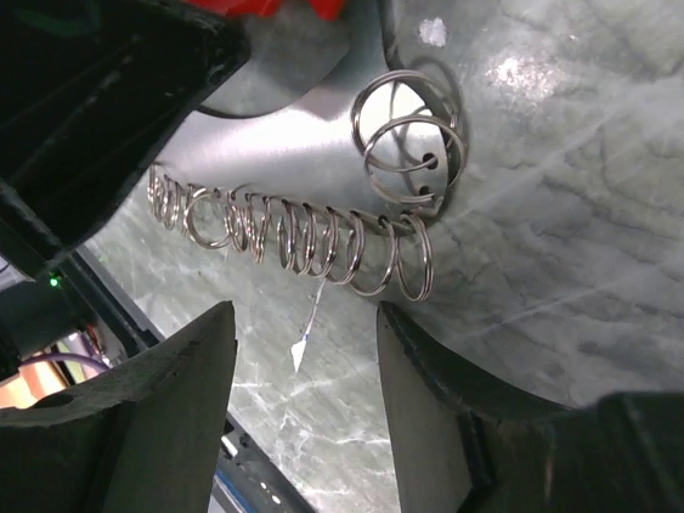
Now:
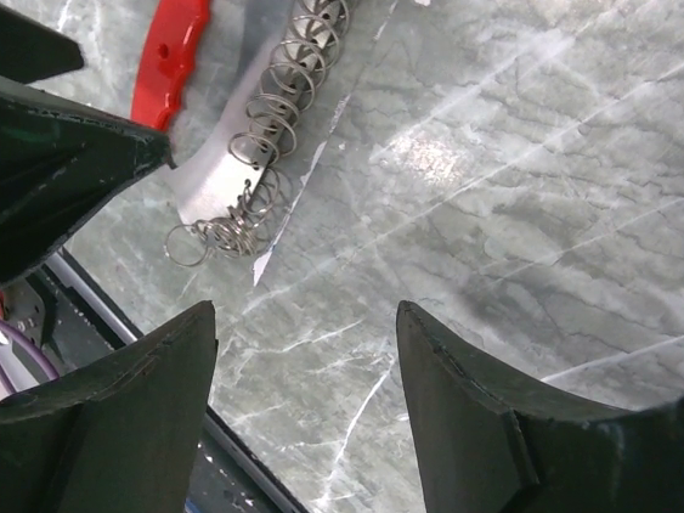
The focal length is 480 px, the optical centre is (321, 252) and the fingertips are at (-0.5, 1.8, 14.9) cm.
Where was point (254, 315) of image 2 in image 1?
[302, 400]
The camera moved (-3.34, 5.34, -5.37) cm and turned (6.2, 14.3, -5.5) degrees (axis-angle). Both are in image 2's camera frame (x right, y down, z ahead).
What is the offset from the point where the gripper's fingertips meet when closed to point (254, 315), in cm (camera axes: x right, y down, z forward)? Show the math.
In image 1: (302, 400)
Lens distortion: small
With the camera's turn undone = (302, 400) rotated by (-6.2, -14.3, 5.5) degrees = (156, 459)
Shift in y = 459 - 315 = 144 px
Pixels from centre = 459 - 252 = 207 px
Depth = (focal length * move down - pixels from centre * move ahead) / shift = (480 * 5.34 - 207 * (-5.37)) / 144 = (2563.2 - (-1111.59)) / 144 = 3674.79 / 144 = 25.5 cm
Right of the camera = (x - centre x) * depth / focal length = (254 - 321) * 25.5 / 480 = -3.6 cm
Down from the camera = (y - centre y) * depth / focal length = (315 - 252) * 25.5 / 480 = 3.3 cm
From the fingertips = (right, down, depth) - fingertips = (-3.6, 3.3, 25.5) - (-0.5, 1.8, 14.9) = (-3.1, 1.5, 10.6) cm
Is that point where the fingertips would close? no
